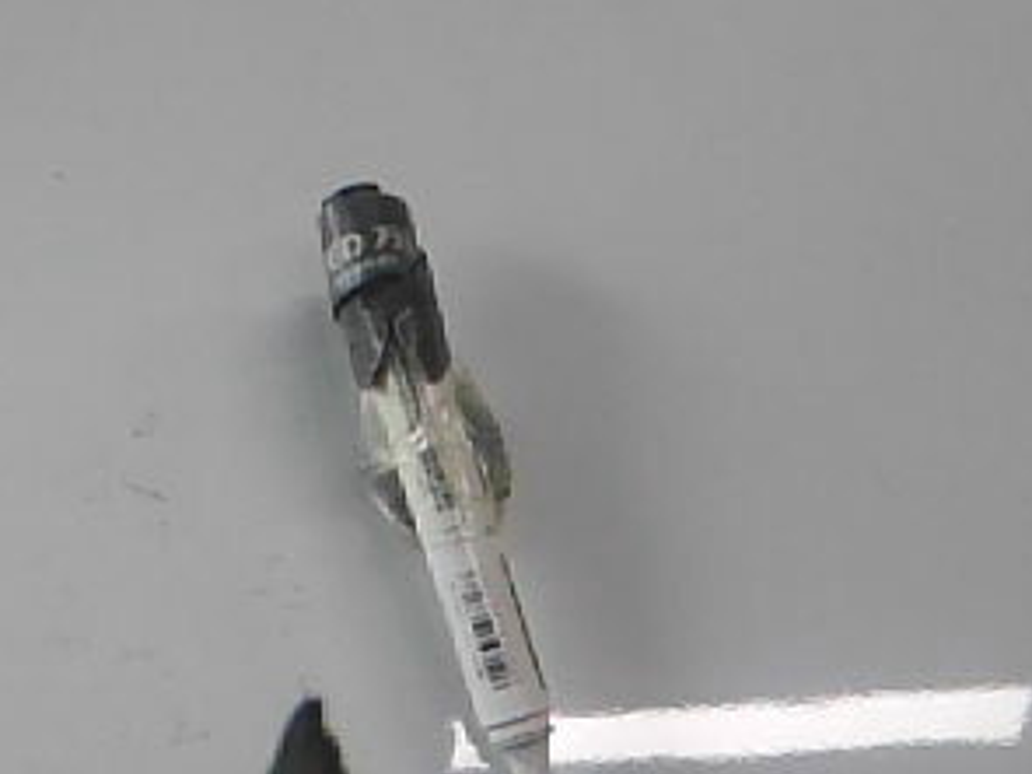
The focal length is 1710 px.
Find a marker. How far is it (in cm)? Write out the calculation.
Location: (425, 418)
Opposite edges: (374, 188), (508, 768)
Span in pixels = √((508 - 374)² + (768 - 188)²) = 595 px
True span ≈ 11.8 cm
Depth = focal length · true span / span in pixels = 1710 · 11.8 / 595 = 33.9 cm
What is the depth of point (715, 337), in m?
0.367
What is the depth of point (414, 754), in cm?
35.2
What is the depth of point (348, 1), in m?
0.384
